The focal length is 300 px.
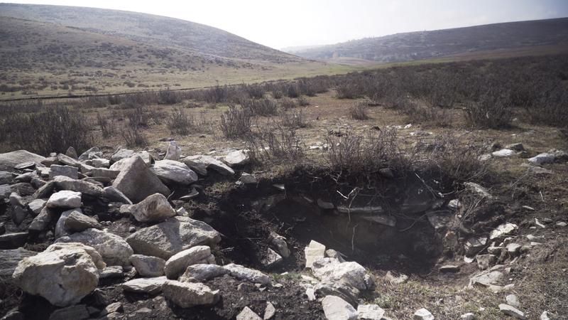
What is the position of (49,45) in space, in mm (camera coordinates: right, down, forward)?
(-34292, -16757, 44531)

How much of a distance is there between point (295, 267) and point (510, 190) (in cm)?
287

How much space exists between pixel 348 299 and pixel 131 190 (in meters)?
2.83

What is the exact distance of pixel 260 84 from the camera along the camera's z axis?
1994cm

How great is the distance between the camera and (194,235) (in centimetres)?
309

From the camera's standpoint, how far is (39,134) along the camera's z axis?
6.21 metres

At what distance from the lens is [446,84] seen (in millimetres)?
11539

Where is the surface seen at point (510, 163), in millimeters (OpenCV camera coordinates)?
(3385, 58, 4547)

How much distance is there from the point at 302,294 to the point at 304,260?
4.19 feet

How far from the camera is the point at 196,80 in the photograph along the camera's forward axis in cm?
3422

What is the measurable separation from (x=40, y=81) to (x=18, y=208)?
3029 centimetres

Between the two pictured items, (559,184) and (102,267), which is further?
(559,184)

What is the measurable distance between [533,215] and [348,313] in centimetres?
274

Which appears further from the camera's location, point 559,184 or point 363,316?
point 559,184

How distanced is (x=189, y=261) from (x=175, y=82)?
102 ft

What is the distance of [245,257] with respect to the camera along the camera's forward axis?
3.51 m

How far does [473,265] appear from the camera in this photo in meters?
3.39

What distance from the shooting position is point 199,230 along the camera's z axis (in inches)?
126

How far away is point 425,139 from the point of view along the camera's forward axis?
5906mm

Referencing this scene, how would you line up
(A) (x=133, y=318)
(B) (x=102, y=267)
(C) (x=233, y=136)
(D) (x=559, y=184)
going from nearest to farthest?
(A) (x=133, y=318)
(B) (x=102, y=267)
(D) (x=559, y=184)
(C) (x=233, y=136)

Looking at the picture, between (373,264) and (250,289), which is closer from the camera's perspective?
(250,289)

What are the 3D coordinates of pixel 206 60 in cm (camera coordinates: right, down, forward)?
(-1441, -1866, 5700)

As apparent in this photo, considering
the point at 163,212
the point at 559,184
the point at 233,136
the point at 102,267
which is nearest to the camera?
the point at 102,267
